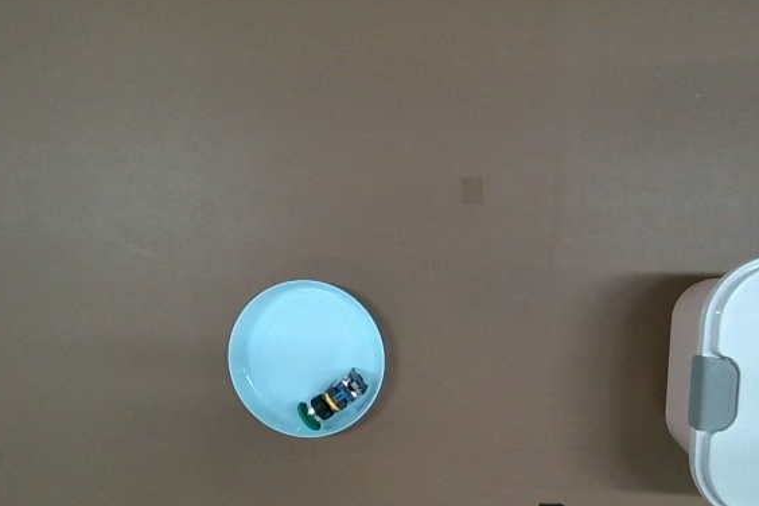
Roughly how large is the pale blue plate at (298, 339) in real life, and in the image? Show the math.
Physical span ~ 18.3 cm
Edge pixels: (306, 280), (306, 436)
Span in the image = 436 - 280 = 156 px
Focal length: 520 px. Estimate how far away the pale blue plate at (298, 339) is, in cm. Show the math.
Distance = focal length * physical span / span in the image = 520 * 18.3 / 156 = 61.0 cm
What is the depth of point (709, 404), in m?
0.44
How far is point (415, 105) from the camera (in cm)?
58.7
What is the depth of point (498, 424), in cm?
61.6
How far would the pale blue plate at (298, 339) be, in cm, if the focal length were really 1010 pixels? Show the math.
Distance = focal length * physical span / span in the image = 1010 * 18.3 / 156 = 118.5 cm
